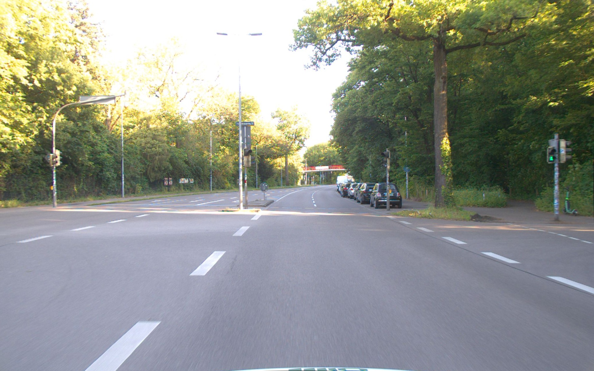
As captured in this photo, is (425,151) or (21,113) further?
(425,151)

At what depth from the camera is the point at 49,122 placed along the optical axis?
101 feet

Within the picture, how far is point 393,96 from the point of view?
35406 mm

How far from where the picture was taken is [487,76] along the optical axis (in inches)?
1639

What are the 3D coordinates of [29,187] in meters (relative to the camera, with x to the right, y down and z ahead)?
(-16.72, 0.29, 30.68)

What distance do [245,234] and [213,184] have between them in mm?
62281

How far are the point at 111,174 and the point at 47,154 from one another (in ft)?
31.8

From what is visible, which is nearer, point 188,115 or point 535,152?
point 535,152

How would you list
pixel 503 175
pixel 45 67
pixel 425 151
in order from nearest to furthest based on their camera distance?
pixel 45 67 → pixel 425 151 → pixel 503 175

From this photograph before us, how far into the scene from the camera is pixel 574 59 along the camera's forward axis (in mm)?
24503

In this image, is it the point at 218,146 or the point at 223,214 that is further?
the point at 218,146

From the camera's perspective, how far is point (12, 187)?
2928 cm

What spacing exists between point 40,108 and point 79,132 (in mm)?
2763

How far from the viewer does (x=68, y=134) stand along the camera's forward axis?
106 feet

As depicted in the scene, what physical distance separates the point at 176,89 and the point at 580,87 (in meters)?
52.2

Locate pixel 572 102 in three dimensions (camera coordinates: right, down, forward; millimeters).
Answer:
(16349, -4606, 30149)

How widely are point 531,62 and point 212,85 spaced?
4892 cm

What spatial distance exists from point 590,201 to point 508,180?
75.0ft

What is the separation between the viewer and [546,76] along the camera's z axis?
24.5 metres

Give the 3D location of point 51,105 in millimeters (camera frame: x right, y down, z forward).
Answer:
(-15805, -4633, 31537)

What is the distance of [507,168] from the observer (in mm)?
44238

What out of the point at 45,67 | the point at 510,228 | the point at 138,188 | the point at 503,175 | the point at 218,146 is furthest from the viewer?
the point at 218,146

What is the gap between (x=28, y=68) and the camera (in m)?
30.4
